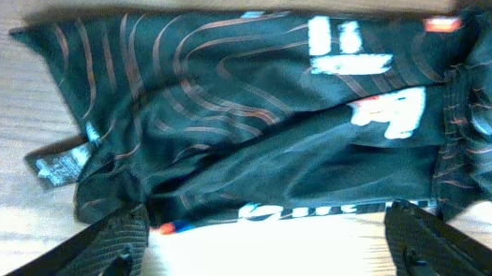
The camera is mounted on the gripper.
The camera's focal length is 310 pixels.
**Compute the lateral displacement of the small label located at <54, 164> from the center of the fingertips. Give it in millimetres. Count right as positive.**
-146

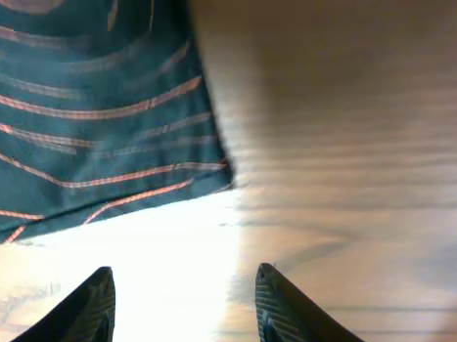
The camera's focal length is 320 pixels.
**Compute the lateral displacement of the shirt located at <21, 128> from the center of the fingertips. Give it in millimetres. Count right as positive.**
-60

